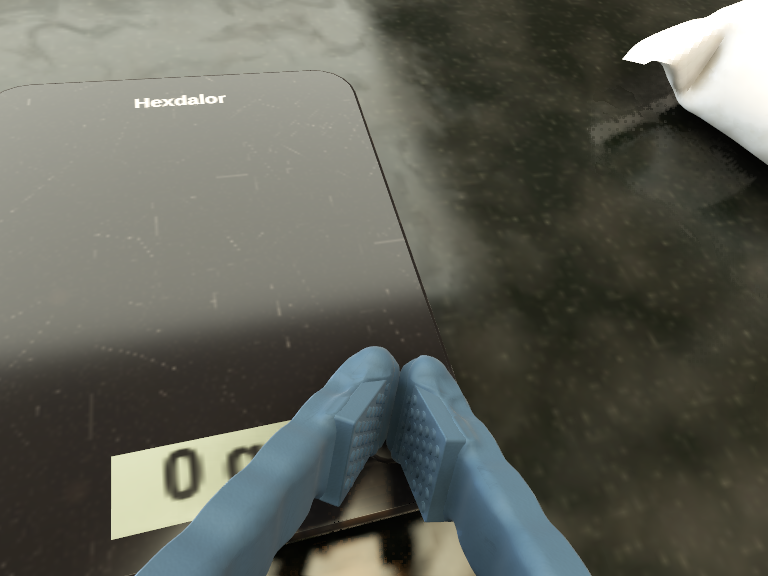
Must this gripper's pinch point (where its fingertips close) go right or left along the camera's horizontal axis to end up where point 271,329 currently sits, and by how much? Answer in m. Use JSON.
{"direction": "left", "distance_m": 0.044}

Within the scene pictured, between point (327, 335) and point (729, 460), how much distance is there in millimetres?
162

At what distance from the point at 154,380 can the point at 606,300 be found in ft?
0.623

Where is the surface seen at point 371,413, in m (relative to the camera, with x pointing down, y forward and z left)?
(0.033, 0.142, 0.003)

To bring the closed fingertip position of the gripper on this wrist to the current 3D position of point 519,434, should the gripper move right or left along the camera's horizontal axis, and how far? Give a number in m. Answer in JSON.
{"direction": "right", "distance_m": 0.048}

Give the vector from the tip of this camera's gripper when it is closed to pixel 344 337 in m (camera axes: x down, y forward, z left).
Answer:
(-0.016, 0.025, 0.017)

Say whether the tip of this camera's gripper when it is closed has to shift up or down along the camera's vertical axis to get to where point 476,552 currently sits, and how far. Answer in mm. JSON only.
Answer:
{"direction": "down", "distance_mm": 24}

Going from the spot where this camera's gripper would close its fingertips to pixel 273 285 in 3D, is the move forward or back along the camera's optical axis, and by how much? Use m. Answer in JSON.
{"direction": "forward", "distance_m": 0.033}

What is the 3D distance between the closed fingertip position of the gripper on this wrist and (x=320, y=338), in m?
0.038

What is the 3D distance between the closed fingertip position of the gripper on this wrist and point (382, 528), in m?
0.047

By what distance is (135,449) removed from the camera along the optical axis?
0.168 metres

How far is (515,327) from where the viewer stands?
0.758ft

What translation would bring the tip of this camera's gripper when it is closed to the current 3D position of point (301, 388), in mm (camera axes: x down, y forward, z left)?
(0, 12, 31)

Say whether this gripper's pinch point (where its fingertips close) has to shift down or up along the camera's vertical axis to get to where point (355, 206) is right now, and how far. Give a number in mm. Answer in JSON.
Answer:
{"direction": "up", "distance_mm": 69}

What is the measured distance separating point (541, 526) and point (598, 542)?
96 millimetres

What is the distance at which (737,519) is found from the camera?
0.648 ft

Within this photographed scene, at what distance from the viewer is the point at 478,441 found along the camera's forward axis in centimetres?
13.4

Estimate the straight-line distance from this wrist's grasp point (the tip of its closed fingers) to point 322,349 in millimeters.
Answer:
35

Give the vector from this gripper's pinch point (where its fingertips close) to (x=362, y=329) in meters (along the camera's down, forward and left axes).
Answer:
(-0.019, 0.027, 0.011)

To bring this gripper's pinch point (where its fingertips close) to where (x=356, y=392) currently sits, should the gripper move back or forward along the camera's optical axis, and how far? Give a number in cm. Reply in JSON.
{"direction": "back", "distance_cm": 2.9}
